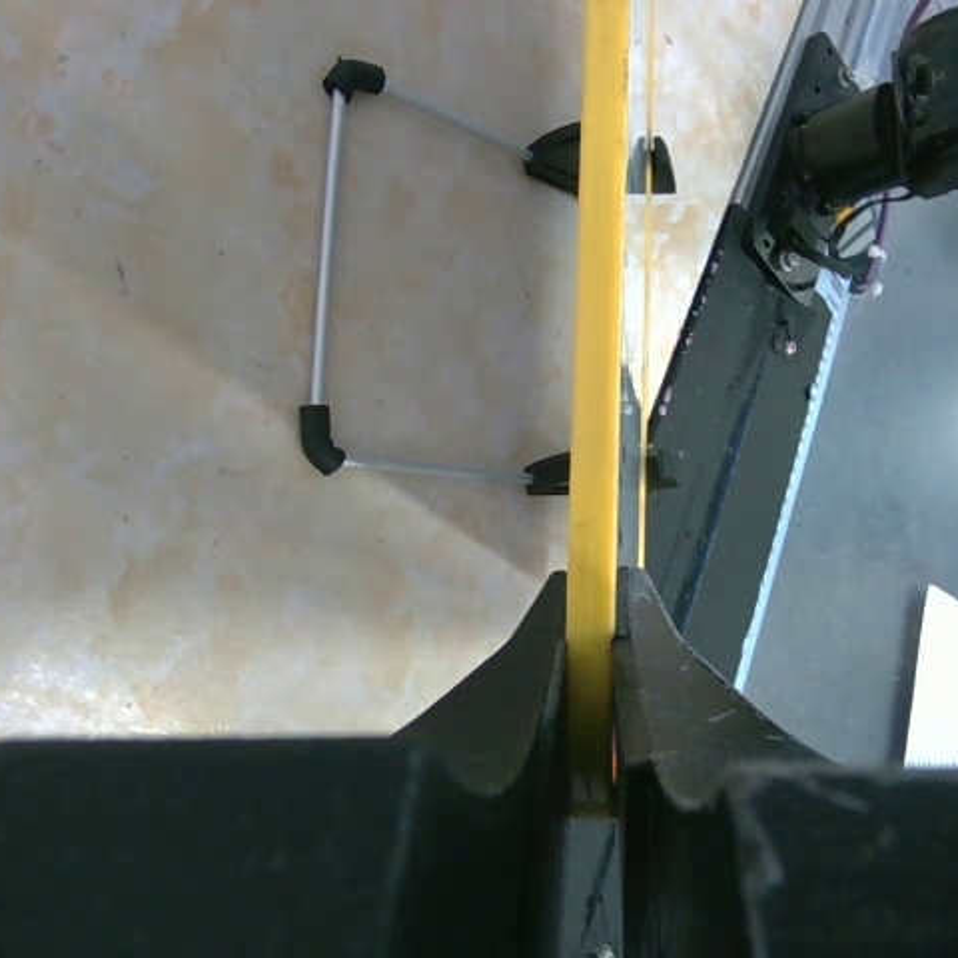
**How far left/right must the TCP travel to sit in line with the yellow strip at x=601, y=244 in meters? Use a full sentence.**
Centering the tool tip on the yellow strip at x=601, y=244 calls for a sideways translation of 0.001 m to the right.

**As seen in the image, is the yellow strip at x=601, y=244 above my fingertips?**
Yes.

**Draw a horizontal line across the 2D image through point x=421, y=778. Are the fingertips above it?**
Yes.

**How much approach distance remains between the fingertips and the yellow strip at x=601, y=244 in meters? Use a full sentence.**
The remaining forward travel before the fingers are even with the yellow strip at x=601, y=244 is 0.018 m.

